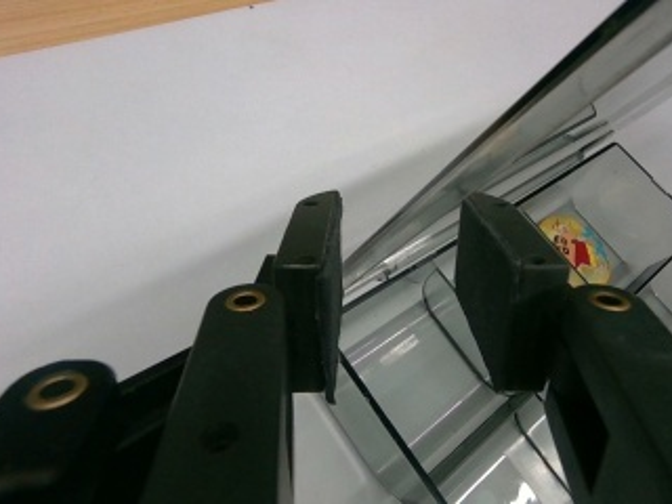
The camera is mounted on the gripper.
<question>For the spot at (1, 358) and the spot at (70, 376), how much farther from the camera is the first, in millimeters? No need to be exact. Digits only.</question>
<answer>97</answer>
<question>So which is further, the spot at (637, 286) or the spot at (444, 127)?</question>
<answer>spot at (444, 127)</answer>
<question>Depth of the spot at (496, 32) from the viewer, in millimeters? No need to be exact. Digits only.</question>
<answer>324</answer>
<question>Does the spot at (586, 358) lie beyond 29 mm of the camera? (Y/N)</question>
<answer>Y</answer>
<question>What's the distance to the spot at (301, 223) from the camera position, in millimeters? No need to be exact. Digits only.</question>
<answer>95</answer>
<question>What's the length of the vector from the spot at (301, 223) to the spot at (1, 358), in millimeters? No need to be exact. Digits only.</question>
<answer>131</answer>
